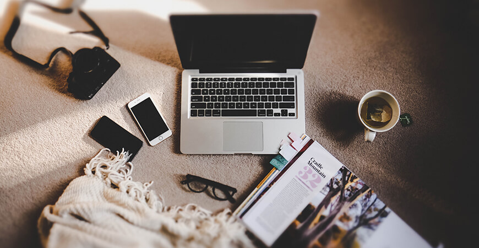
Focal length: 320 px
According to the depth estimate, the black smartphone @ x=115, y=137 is 827 mm from the camera.
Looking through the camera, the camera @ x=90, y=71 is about 814 mm away.
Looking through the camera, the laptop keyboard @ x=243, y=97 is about 811 mm away.
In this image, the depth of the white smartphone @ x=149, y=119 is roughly 832 mm.
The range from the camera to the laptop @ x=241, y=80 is 812 mm.
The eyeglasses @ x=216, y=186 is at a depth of 797 mm.
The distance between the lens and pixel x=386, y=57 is 874 mm.
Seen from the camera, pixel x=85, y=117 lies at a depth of 847 mm.
